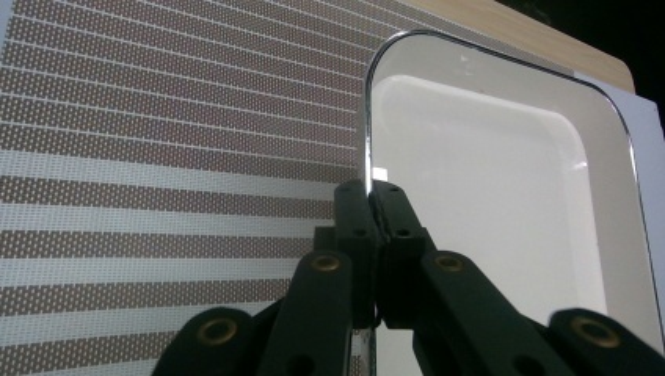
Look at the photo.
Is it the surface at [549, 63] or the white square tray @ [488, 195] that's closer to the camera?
The white square tray @ [488, 195].
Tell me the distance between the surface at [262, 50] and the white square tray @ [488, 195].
0.154 metres.
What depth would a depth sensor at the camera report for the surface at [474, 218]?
0.175 metres.
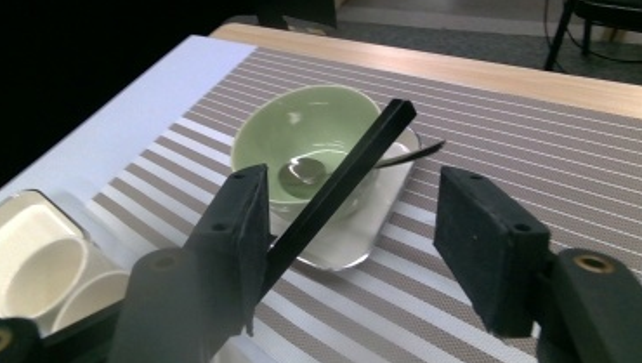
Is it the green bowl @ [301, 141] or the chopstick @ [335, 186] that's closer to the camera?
The chopstick.
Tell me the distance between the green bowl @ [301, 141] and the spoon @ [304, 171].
0.029 metres.
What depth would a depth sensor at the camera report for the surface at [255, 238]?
0.084 metres.
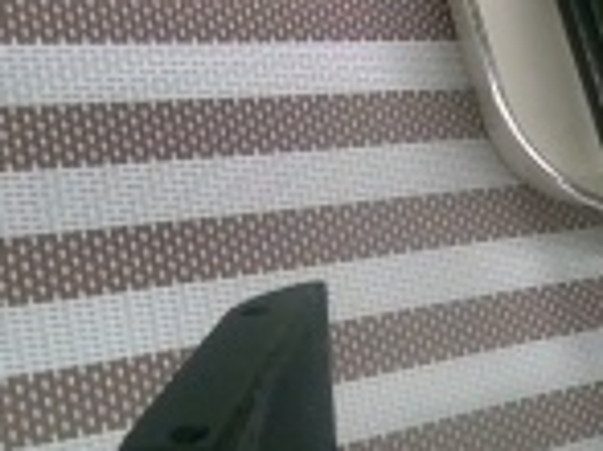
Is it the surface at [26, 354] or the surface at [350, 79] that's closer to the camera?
The surface at [26, 354].
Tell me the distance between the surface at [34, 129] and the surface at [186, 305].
0.039 metres.
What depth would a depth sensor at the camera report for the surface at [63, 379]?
0.154 metres.
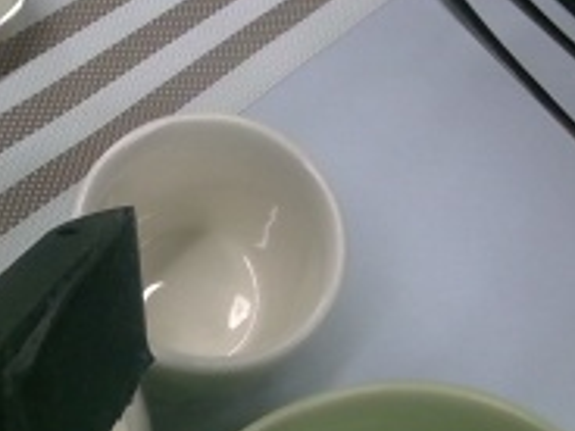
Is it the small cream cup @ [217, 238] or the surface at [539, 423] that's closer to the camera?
The surface at [539, 423].
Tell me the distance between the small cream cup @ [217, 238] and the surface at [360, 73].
0.098 metres.
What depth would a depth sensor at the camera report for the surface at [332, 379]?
0.218 metres.
